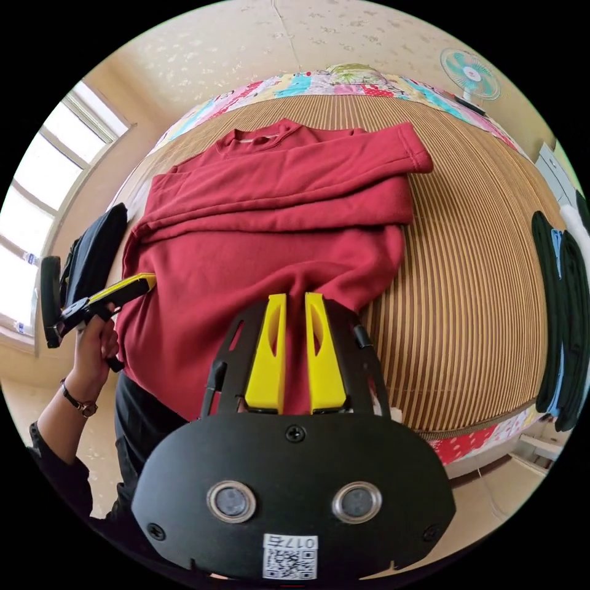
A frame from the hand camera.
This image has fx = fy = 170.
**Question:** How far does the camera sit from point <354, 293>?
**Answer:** Roughly 0.13m.

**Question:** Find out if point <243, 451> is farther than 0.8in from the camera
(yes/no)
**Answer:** Yes.

